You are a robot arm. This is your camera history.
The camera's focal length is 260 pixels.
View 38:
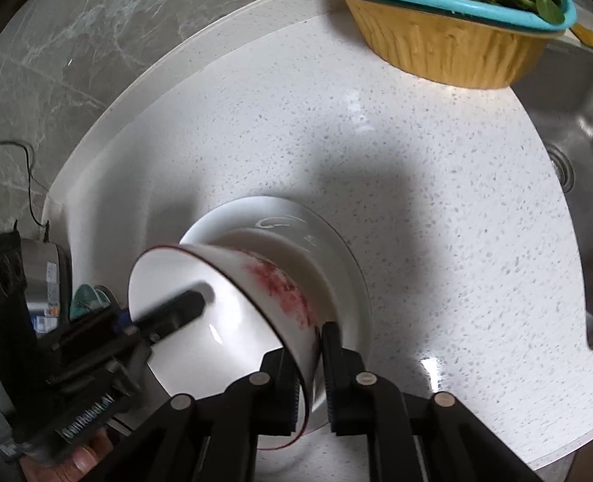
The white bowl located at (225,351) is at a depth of 0.153 meters.
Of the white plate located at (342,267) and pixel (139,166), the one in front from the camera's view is the white plate located at (342,267).
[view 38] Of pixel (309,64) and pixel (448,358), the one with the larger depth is pixel (309,64).
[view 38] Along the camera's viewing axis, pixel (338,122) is 0.226 meters out.
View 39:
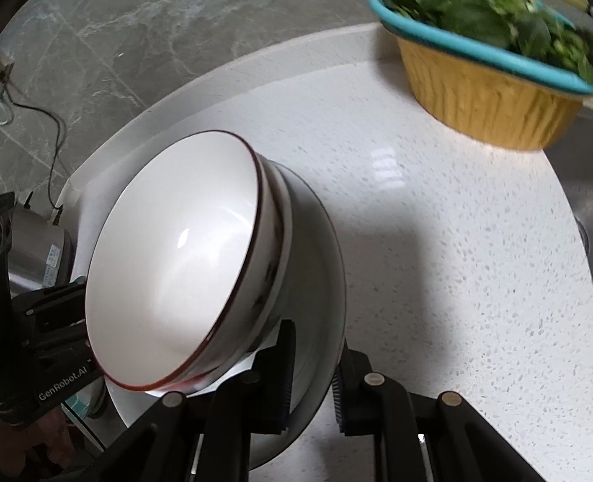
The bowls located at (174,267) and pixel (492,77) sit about 0.278 meters from each other.
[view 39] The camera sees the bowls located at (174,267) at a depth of 0.161 meters.
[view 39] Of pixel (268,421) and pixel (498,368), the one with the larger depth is pixel (498,368).
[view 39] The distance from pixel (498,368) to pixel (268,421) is 0.174 meters.
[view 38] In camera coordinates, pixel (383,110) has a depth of 0.212 meters.
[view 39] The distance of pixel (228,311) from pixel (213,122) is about 0.384 meters.
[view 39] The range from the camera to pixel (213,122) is 0.372 meters.
